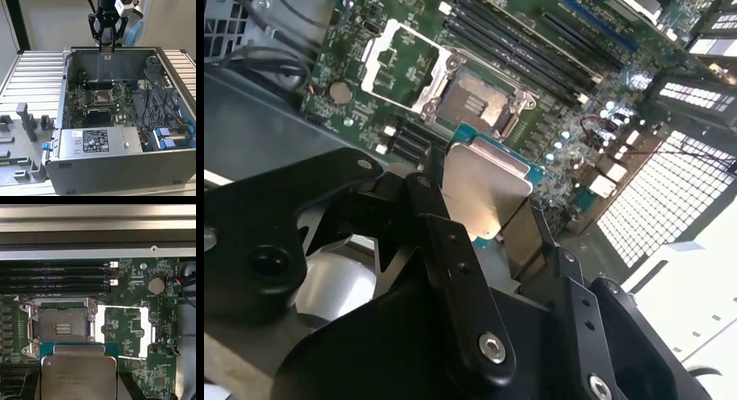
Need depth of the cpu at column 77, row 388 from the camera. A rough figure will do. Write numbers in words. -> one hundred sixty millimetres
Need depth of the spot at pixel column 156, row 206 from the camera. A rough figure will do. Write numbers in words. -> three hundred sixty-four millimetres
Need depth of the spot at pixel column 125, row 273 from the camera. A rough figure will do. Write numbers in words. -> three hundred forty-eight millimetres
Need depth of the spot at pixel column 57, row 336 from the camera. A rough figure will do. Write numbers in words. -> three hundred forty millimetres
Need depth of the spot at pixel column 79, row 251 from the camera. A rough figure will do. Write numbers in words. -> one hundred eighty-six millimetres
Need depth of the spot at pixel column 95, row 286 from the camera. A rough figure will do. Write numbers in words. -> three hundred forty-one millimetres
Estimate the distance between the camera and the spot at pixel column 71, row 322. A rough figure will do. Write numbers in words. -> three hundred forty-two millimetres
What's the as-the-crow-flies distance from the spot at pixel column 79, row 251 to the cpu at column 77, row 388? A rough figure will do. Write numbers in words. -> eighty-seven millimetres
